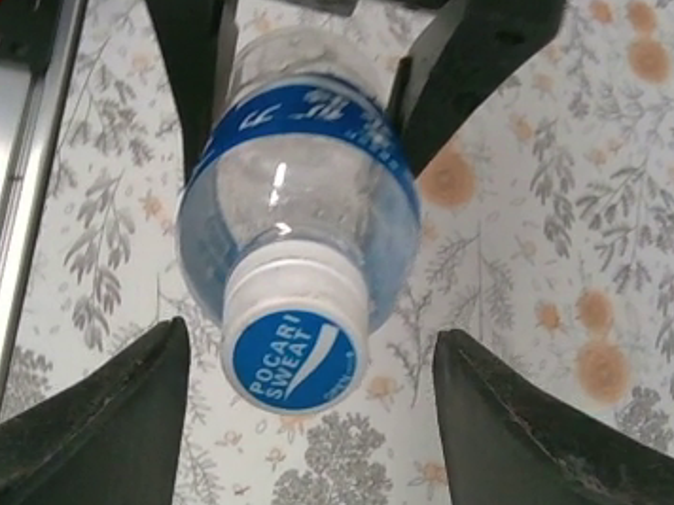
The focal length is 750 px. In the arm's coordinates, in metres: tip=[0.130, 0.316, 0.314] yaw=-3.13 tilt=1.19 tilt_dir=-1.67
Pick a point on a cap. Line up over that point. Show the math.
Cap: at (292, 343)
Going straight down, the gripper lands at: (311, 344)
Gap right in the picture ≈ -0.004 m
Gap up in the picture ≈ 0.000 m
Picture right, in the arm's axes = (cos(yaw), sin(yaw)) = (cos(-3.13), sin(-3.13)) = (-1.000, -0.012)
Picture up, in the arm's axes = (-sin(yaw), cos(yaw)) = (0.012, -1.000)
Move = gap right · picture right + gap up · picture up = -0.004 · (-1.000, -0.012) + 0.000 · (0.012, -1.000) = (0.004, 0.000) m
New position = tip + move = (0.130, 0.316) + (0.004, 0.000) = (0.134, 0.316) m
Length of the move = √(0.004² + 0.000²) = 0.004 m
Lined up before moving (within 0.02 m)? 0.004 < 0.02, so yes
